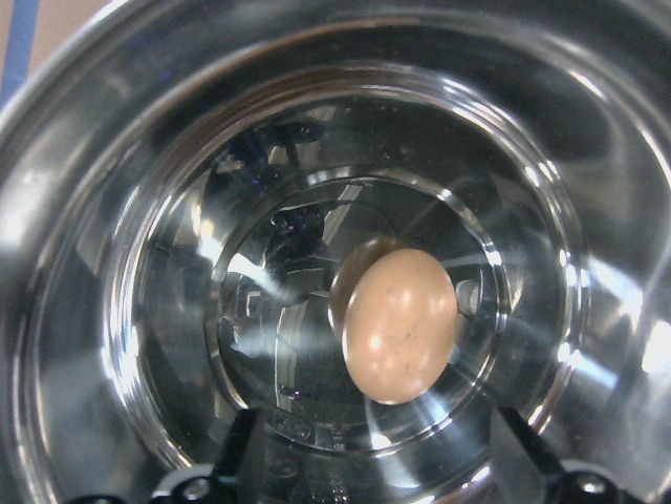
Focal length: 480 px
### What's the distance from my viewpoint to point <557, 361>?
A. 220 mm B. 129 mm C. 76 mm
A

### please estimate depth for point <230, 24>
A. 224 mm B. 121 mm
B

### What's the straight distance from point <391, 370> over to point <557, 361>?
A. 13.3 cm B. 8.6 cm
B

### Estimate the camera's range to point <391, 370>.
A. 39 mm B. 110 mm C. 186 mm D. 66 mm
C

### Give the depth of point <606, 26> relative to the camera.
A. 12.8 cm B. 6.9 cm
A

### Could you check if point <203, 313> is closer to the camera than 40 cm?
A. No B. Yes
B

